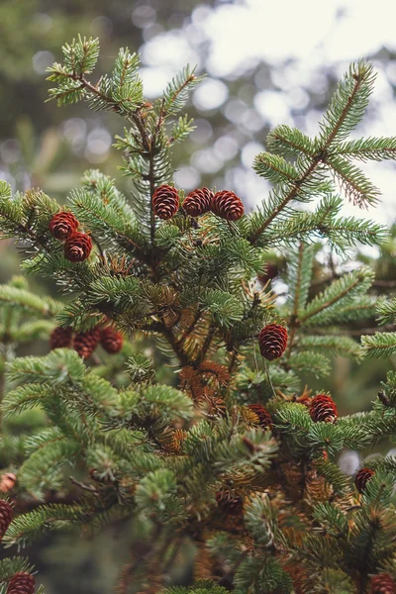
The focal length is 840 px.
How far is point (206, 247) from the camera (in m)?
0.83
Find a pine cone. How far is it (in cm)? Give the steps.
Position in the image: (272, 341)
Opposite edges: (269, 360), (275, 324)
Apparent span = √((275 − 269)² + (360 − 324)²) = 36 px
Real span ≈ 3.6 cm
Depth = focal length × real span / apparent span = 840 × 3.6 / 36 = 84.0 cm
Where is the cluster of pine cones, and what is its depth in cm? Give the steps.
Position in the image: (197, 203)
Opposite edges: (152, 200), (243, 206)
Apparent span = √((243 − 152)² + (206 − 200)²) = 91 px
Real span ≈ 8.7 cm
Depth = focal length × real span / apparent span = 840 × 8.7 / 91 = 80.3 cm
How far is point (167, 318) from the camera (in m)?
0.85
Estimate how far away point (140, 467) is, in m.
0.74
